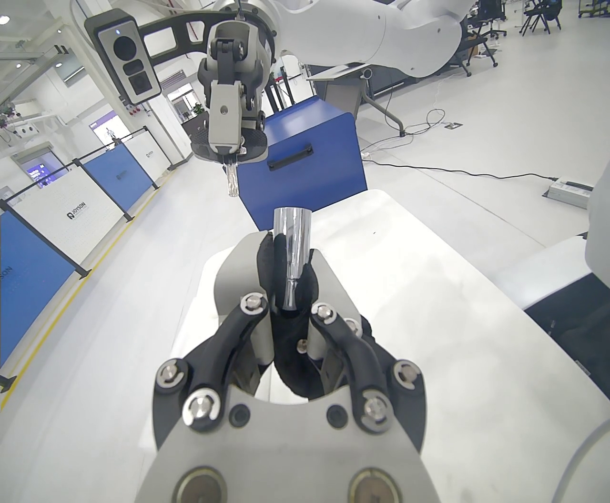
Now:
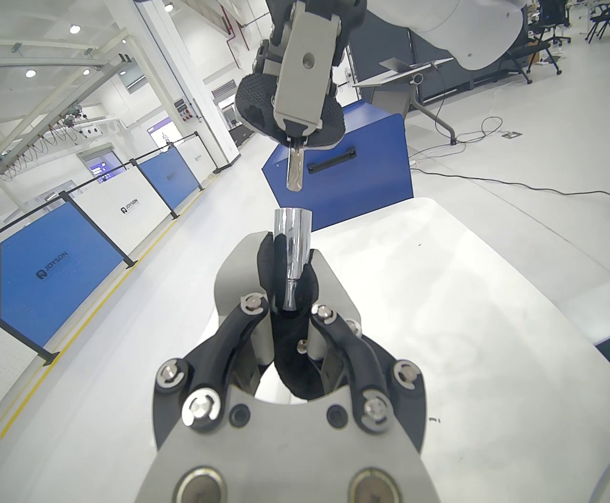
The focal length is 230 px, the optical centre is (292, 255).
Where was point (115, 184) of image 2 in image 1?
[58, 187]
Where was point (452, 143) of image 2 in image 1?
[400, 135]
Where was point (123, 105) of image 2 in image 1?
[60, 100]
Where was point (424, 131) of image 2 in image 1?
[376, 123]
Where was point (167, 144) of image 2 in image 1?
[114, 140]
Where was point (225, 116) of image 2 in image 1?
[176, 108]
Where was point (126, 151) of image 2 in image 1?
[66, 150]
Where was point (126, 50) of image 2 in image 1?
[62, 40]
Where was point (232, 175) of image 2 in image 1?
[189, 171]
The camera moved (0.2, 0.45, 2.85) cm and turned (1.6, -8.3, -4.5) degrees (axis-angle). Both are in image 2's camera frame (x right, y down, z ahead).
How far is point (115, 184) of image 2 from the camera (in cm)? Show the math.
In image 1: (58, 187)
Lens distortion: too large to triangulate
Depth ≈ 321.3 cm
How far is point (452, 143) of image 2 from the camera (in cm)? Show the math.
In image 1: (400, 135)
Lens distortion: too large to triangulate
Depth ≈ 209.1 cm
